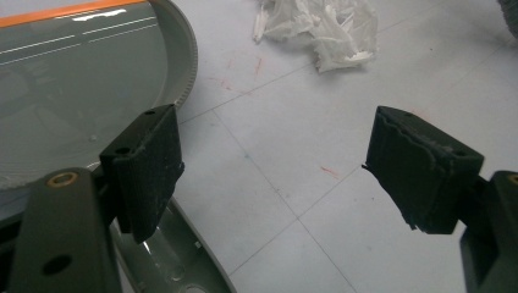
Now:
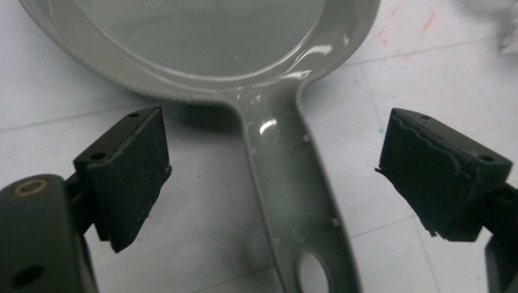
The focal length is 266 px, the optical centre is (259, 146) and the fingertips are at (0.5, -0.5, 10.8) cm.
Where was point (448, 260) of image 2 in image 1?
[341, 244]
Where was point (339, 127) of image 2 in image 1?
[207, 166]
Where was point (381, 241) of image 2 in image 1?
[277, 250]
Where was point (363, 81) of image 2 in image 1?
[219, 122]
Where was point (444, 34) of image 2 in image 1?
[273, 70]
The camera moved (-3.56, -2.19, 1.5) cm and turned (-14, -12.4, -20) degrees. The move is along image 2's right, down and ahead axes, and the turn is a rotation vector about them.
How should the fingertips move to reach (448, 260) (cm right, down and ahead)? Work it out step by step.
Same point in image 1: (341, 244)
Lens distortion: small
Without the rotation = (341, 244) rotated by (14, 12.4, 20) degrees = (371, 212)
Parallax in x = 371 - 448 = -77 px
Pixels from centre = 371 - 259 = 112 px
Depth = (focal length * move right - pixels from centre * move ahead) / parallax = (266 * (-3.56) - 112 * 1.5) / (-77) = (-946.96 - 168) / (-77) = -1114.96 / (-77) = 14.5 cm
Right of the camera: about 10.5 cm
Down from the camera: about 6.3 cm
Offset = (right, down, depth) - fingertips = (10.5, 6.3, 14.5) - (0.5, -0.5, 10.8) = (10.0, 6.8, 3.7) cm
Would the fingertips close on that exact spot? no
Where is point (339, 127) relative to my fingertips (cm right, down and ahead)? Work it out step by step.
Same point in image 1: (207, 166)
Lens distortion: small
Without the rotation = (207, 166) rotated by (14, 12.4, 20) degrees = (272, 93)
Parallax in x = 272 - 339 = -67 px
Pixels from centre = 272 - 259 = 13 px
Depth = (focal length * move right - pixels from centre * move ahead) / parallax = (266 * (-3.56) - 13 * 1.5) / (-67) = (-946.96 - 19.5) / (-67) = -966.46 / (-67) = 14.4 cm
Right of the camera = (x - centre x) * depth / focal length = (339 - 259) * 14.4 / 266 = 4.3 cm
Down from the camera = (y - centre y) * depth / focal length = (127 - 146) * 14.4 / 266 = -1.0 cm
Offset = (right, down, depth) - fingertips = (4.3, -1.0, 14.4) - (0.5, -0.5, 10.8) = (3.8, -0.5, 3.6) cm
Would the fingertips close on that exact spot? no
